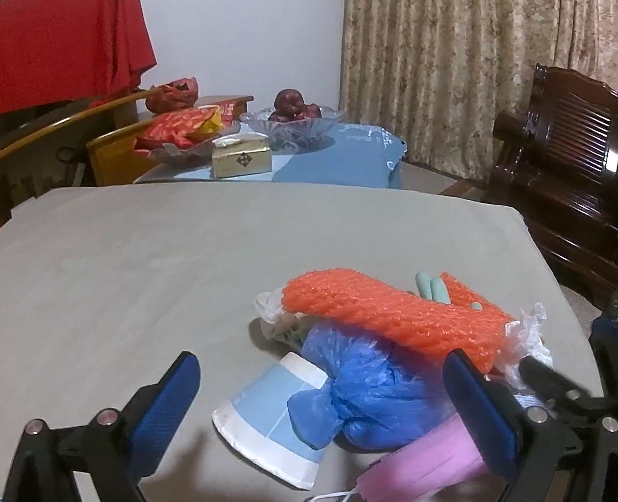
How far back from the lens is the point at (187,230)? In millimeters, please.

424mm or so.

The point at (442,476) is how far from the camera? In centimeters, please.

It's roughly 11.9cm from the lens.

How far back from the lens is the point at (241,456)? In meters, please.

Looks like 0.171m.

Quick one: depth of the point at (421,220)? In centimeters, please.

It's 42.7cm away.

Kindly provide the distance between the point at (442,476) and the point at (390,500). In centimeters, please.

Roughly 3.2cm in a straight line.

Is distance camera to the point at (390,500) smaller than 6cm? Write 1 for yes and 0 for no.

0

